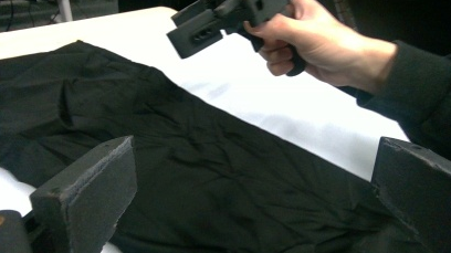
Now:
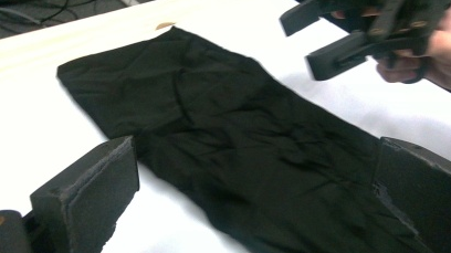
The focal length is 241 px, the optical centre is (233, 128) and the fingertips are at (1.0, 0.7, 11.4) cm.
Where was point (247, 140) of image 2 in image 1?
[136, 142]
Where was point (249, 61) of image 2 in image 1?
[150, 70]
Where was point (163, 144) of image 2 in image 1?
[31, 147]
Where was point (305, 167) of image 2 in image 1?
[198, 165]
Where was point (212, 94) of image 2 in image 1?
[104, 99]
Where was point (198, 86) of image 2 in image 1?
[90, 92]
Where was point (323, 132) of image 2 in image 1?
[222, 132]
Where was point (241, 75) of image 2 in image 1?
[139, 82]
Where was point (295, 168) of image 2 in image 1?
[187, 166]
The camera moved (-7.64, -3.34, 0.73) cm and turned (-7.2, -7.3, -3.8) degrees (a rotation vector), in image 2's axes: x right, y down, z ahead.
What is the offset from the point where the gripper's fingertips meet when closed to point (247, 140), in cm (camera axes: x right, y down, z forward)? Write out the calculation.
Same point in image 1: (136, 142)
Lens distortion: small
Corrected for the turn = (136, 142) rotated by (7.2, 7.3, 3.8) degrees = (170, 106)
Parallax in x = 170 - 247 = -77 px
Pixels from centre = 170 - 233 = -63 px
Depth = (focal length · move right - pixels from centre · move ahead) / parallax = (241 · (-7.64) - (-63) · 0.73) / (-77) = (-1841.24 - (-45.99)) / (-77) = -1795.25 / (-77) = 23.3 cm
Right of the camera = (x - centre x) · depth / focal length = (247 - 233) · 23.3 / 241 = 1.4 cm
Down from the camera = (y - centre y) · depth / focal length = (140 - 128) · 23.3 / 241 = 1.2 cm
From the fingertips = (right, down, depth) - fingertips = (1.4, 1.2, 23.3) - (1.0, 0.7, 11.4) = (0.4, 0.5, 11.9) cm
Between the fingers? no
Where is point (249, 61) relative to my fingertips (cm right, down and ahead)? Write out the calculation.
Same point in image 1: (150, 70)
Lens distortion: small
Corrected for the turn = (150, 70) rotated by (7.2, 7.3, 3.8) degrees = (186, 35)
Parallax in x = 186 - 249 = -63 px
Pixels from centre = 186 - 233 = -47 px
Depth = (focal length · move right - pixels from centre · move ahead) / parallax = (241 · (-7.64) - (-47) · 0.73) / (-63) = (-1841.24 - (-34.31)) / (-63) = -1806.93 / (-63) = 28.7 cm
Right of the camera = (x - centre x) · depth / focal length = (249 - 233) · 28.7 / 241 = 1.9 cm
Down from the camera = (y - centre y) · depth / focal length = (61 - 128) · 28.7 / 241 = -8.0 cm
From the fingertips = (right, down, depth) - fingertips = (1.9, -8.0, 28.7) - (1.0, 0.7, 11.4) = (0.9, -8.7, 17.3) cm
Between the fingers? no
